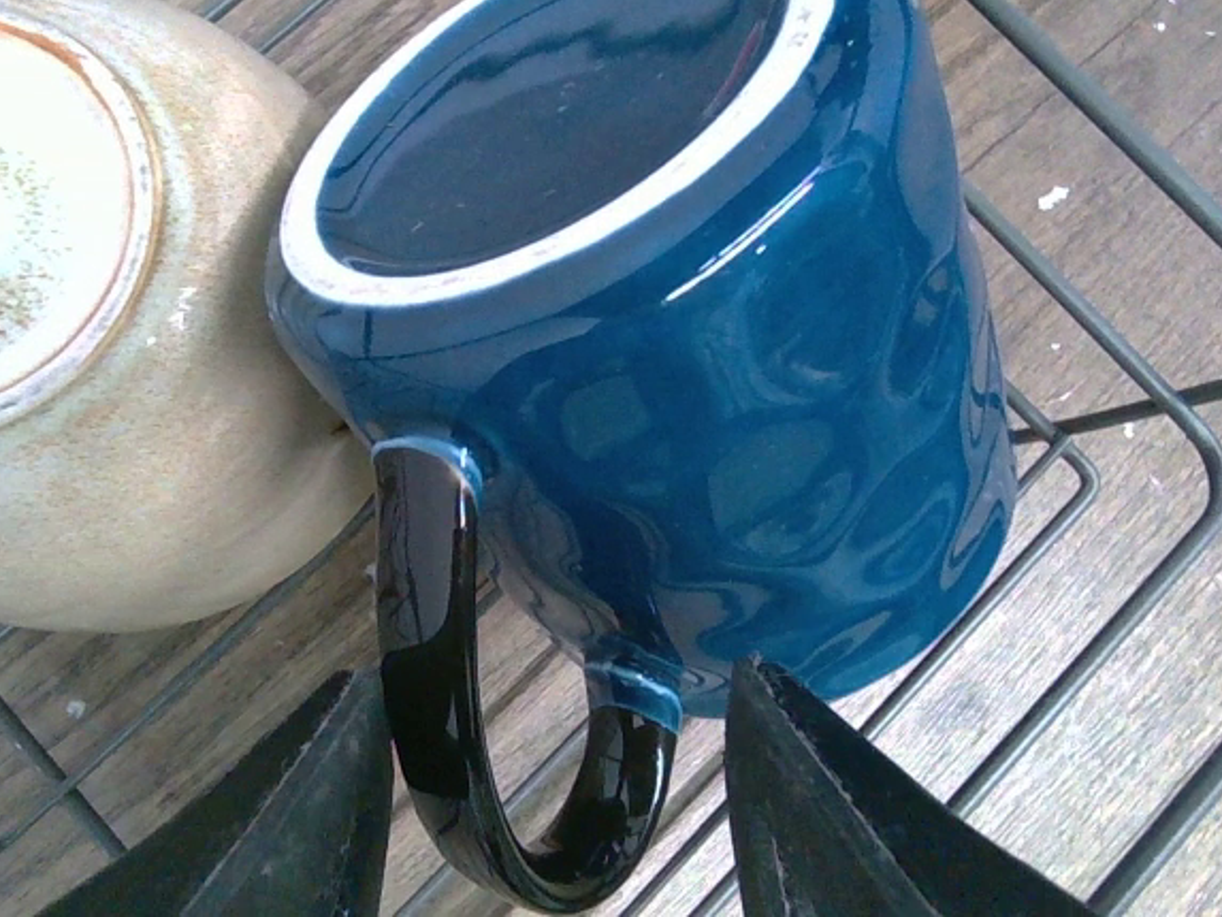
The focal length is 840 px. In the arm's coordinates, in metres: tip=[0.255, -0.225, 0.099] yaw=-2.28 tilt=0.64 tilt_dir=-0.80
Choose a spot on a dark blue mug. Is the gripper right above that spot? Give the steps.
Dark blue mug: at (719, 320)
Where the gripper would land: (533, 654)
Error right in the picture ≈ 0.014 m
Error up in the picture ≈ 0.039 m
Picture right, in the arm's axes = (cos(yaw), sin(yaw)) = (cos(-2.28), sin(-2.28)) = (-0.651, -0.759)
Picture up, in the arm's axes = (-sin(yaw), cos(yaw)) = (0.759, -0.651)
Move = error right * picture right + error up * picture up = 0.014 * (-0.651, -0.759) + 0.039 * (0.759, -0.651) = (0.020, -0.036) m
New position = tip + move = (0.255, -0.225) + (0.020, -0.036) = (0.275, -0.261) m
Length of the move = sqrt(0.020^2 + (-0.036)^2) = 0.041 m
Lined up (within 0.02 m)? 0.041 >= 0.02, so no
